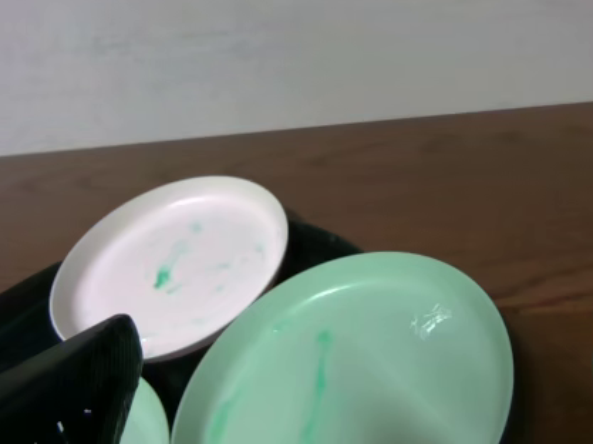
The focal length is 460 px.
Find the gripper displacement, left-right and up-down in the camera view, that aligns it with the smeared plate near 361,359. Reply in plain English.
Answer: The lateral and vertical move bringing the gripper in line with the smeared plate near 361,359 is 0.000 m right and 0.134 m down.
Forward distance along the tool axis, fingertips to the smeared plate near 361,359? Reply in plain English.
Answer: In the gripper's forward direction, the gap from the tips to the smeared plate near 361,359 measures 0.132 m.
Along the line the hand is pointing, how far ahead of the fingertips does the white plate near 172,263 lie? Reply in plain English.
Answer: The gripper's remaining advance to be level with the white plate near 172,263 is 0.241 m.
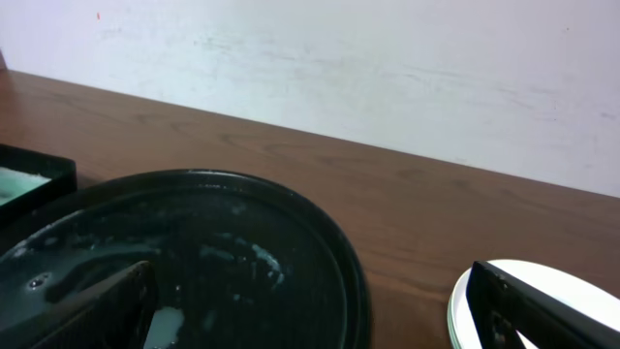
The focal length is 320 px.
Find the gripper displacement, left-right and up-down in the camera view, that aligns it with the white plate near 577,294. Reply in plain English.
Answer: The lateral and vertical move bringing the gripper in line with the white plate is 0.252 m right and 0.152 m down.
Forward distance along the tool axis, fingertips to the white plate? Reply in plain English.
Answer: In the gripper's forward direction, the gap from the tips to the white plate measures 0.148 m.
